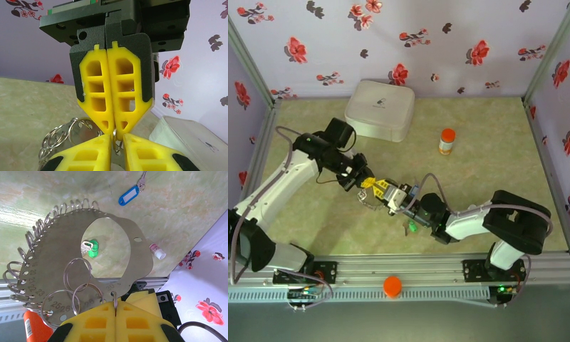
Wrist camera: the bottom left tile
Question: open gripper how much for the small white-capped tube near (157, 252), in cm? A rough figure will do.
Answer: About 3 cm

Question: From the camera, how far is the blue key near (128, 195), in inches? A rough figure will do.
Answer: About 11 in

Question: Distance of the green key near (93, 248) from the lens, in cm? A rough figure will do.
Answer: About 31 cm

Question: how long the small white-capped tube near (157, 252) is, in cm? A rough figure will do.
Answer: About 6 cm

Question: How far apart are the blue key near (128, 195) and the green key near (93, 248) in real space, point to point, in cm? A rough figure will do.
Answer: About 13 cm

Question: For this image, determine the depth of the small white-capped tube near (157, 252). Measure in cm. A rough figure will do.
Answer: About 42 cm

